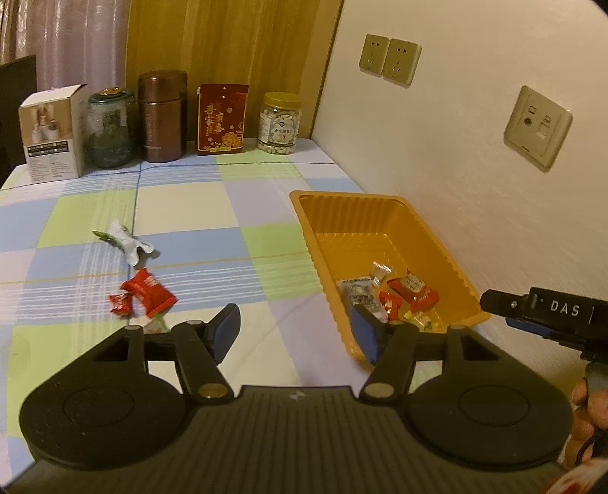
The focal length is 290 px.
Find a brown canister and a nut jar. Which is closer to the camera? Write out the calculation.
Brown canister: at (161, 89), depth ≈ 46.3 cm
Nut jar: at (279, 114), depth ≈ 60.3 cm
Compare the depths: 46.3 < 60.3
Closer: brown canister
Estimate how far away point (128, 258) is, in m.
0.332
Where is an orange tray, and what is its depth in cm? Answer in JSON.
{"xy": [349, 230], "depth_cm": 47.0}
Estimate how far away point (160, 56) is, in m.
0.479
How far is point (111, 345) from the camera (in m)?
0.074
